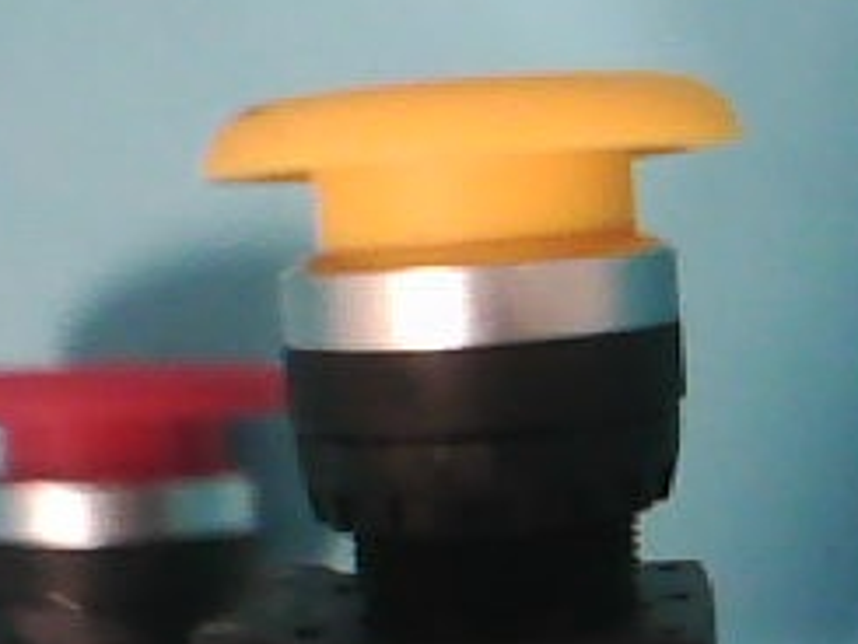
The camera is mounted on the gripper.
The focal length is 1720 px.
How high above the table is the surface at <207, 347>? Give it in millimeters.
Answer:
0
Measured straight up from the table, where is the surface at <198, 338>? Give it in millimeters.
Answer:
0
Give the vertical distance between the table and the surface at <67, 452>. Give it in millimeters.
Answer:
38
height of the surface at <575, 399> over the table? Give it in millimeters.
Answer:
92
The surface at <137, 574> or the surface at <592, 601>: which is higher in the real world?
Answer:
surface at <592, 601>
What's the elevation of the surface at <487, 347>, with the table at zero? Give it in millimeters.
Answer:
94
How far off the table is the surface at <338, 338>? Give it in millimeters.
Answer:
92
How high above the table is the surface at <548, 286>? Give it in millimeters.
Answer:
94
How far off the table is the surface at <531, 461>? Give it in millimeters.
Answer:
92
